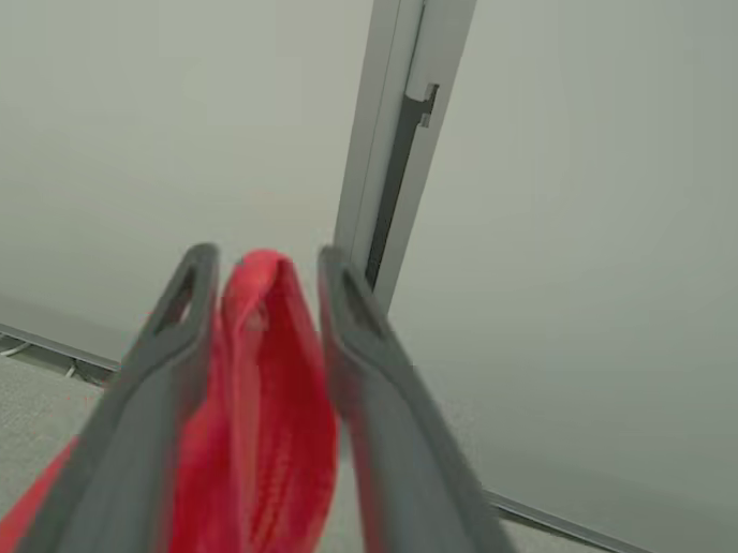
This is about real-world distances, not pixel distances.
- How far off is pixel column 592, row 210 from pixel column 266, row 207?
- roughly 26.4cm
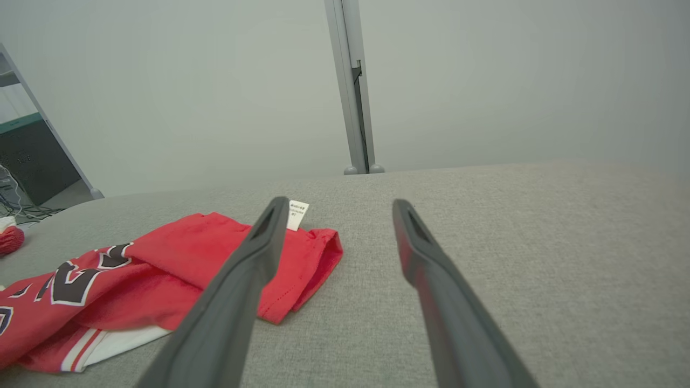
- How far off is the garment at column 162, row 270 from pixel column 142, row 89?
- roughly 70.5cm
